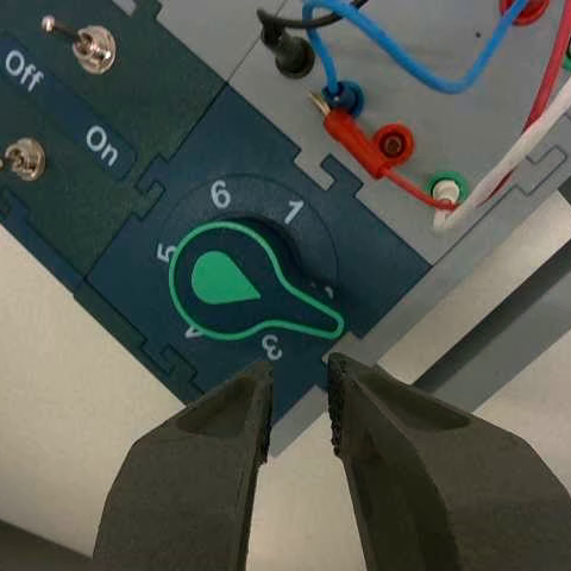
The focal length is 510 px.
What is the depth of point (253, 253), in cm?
17.9
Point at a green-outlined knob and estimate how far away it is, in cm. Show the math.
Pixel: (237, 296)
Edge pixels: (255, 227), (257, 331)
Size in the image = √((257 − 255)² + (331 − 227)²) = 104 px
Actual size ≈ 3.9 cm
Distance from the camera = focal length × actual size / size in the image = 510 × 3.9 / 104 = 19.1 cm
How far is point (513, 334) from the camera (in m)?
0.18
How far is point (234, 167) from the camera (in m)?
0.20
